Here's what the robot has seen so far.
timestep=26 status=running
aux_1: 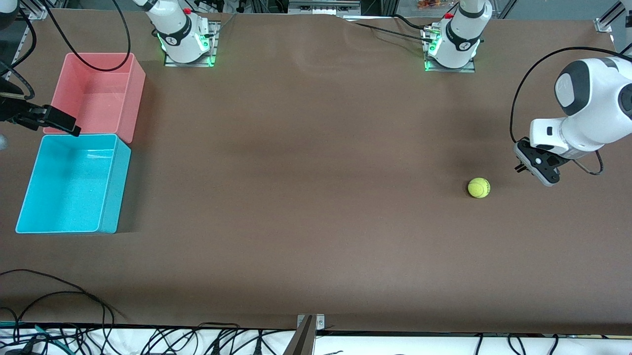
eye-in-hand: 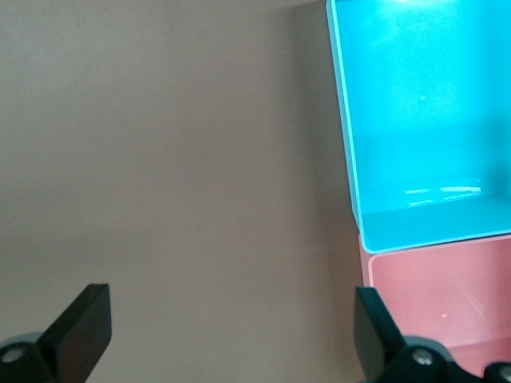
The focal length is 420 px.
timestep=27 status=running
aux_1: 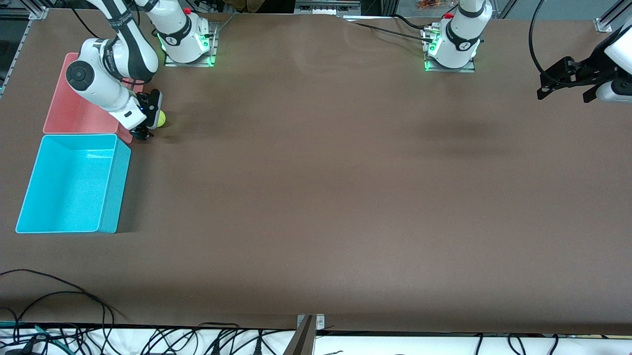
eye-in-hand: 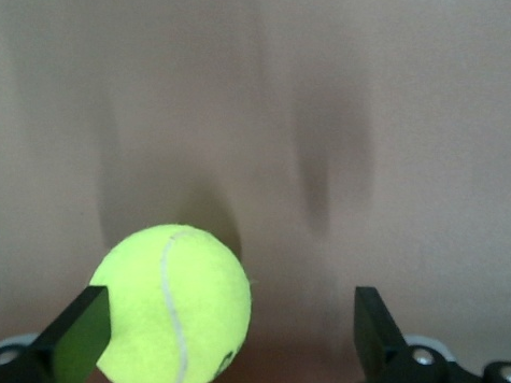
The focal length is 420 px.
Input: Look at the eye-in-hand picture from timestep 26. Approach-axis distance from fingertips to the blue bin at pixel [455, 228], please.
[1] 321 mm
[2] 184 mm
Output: 1
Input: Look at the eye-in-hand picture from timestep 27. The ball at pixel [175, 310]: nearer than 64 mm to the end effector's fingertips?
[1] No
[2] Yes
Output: 2
